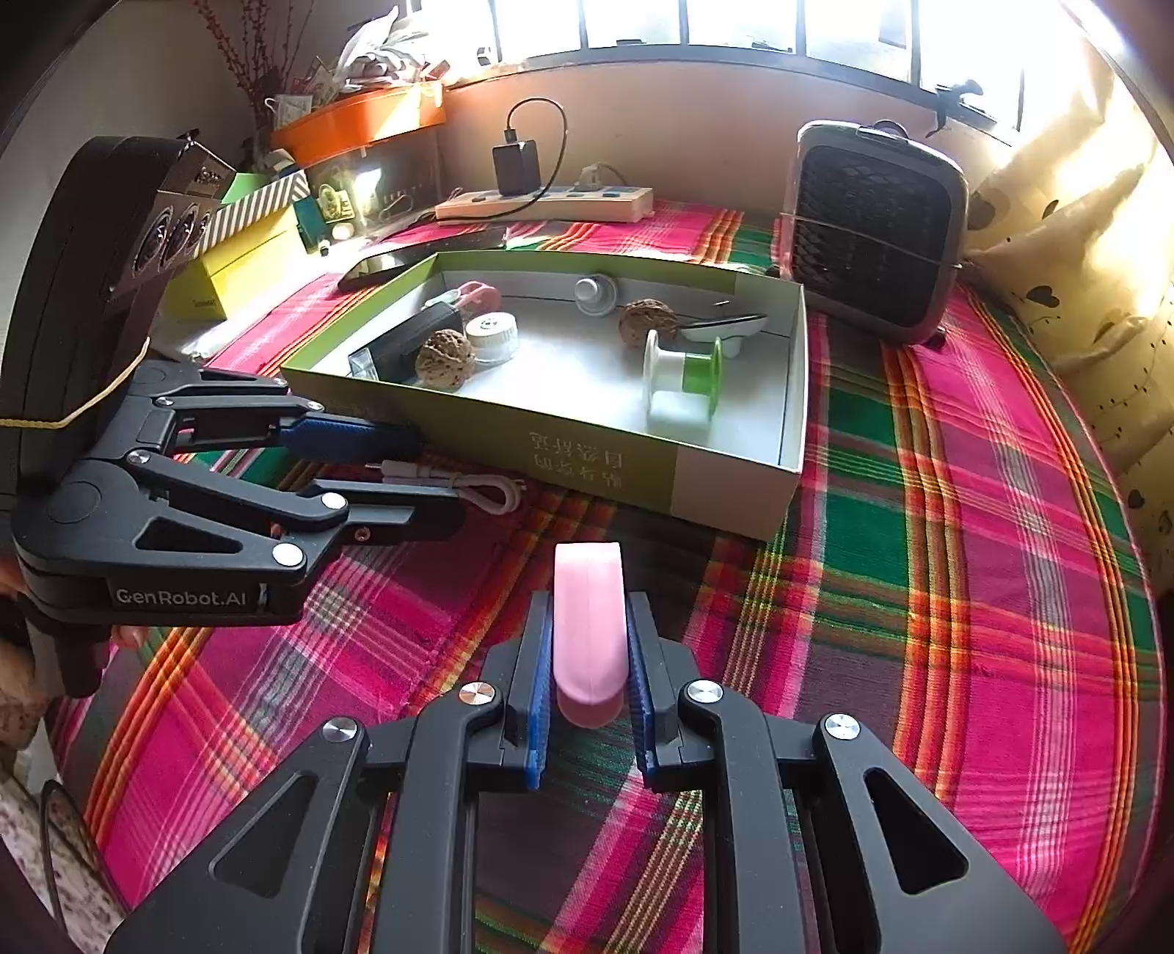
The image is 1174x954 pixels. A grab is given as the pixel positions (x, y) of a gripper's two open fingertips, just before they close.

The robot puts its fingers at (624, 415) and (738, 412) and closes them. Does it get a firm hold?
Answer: Yes

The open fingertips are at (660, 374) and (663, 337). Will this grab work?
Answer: No

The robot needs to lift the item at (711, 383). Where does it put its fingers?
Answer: [[608, 415], [742, 387]]

